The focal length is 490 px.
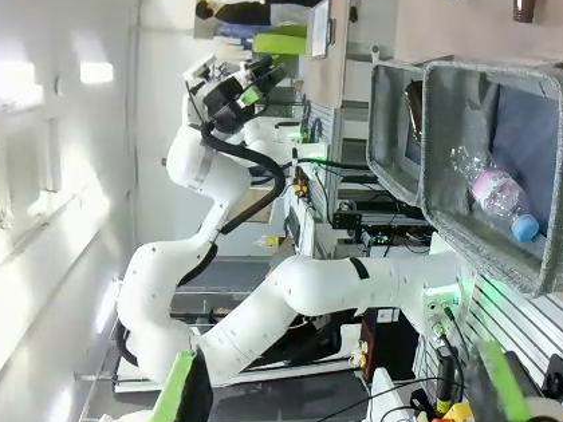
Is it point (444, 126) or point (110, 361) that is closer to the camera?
point (444, 126)

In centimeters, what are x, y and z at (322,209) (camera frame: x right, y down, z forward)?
(21.9, -0.8, 260.8)

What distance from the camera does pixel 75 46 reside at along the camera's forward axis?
3.88 meters

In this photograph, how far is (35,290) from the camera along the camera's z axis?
10.601 ft

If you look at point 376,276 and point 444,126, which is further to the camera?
point 376,276

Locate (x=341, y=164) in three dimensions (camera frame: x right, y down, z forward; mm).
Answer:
(288, -229, 2344)

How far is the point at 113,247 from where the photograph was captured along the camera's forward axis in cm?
503.3

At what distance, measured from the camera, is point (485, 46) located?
25.63 inches

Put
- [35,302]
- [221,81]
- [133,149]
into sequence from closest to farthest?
[221,81]
[35,302]
[133,149]

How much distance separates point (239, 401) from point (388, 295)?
3.21 meters

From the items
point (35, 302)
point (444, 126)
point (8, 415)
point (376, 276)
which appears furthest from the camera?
point (35, 302)

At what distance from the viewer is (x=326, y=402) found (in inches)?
154.37

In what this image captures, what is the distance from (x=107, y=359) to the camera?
4.30m

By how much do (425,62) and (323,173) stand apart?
167.1 centimetres

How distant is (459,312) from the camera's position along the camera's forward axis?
993 mm

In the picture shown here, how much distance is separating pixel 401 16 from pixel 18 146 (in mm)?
2880

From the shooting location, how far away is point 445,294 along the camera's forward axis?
982mm

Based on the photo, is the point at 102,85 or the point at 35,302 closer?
the point at 35,302

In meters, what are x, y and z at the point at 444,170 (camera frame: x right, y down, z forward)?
(0.233, -0.059, 0.671)

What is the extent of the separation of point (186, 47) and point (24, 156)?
2947 mm

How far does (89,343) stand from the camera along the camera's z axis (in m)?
4.19

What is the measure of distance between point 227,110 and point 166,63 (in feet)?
16.64

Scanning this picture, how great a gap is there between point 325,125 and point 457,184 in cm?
190.0
